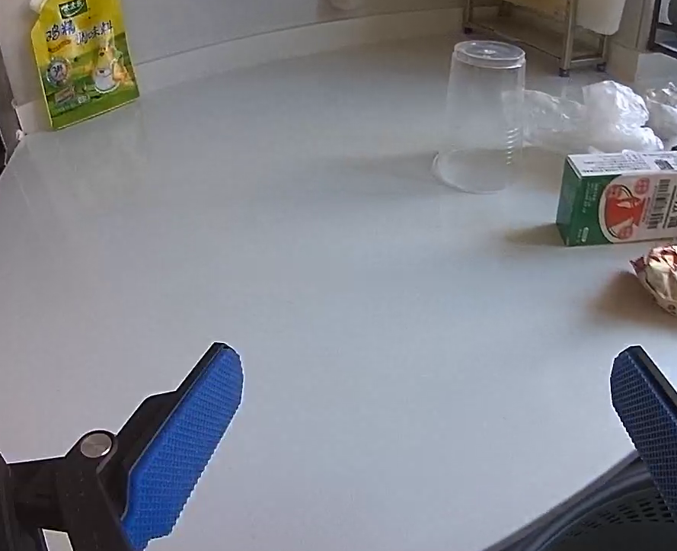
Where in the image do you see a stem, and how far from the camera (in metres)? No stem in view, so I can't say.
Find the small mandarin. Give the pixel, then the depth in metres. I can't answer that: there isn't a small mandarin in the photo.
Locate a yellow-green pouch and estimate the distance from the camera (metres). <81, 47>, 0.458 m
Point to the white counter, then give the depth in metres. <276, 318>, 0.247 m
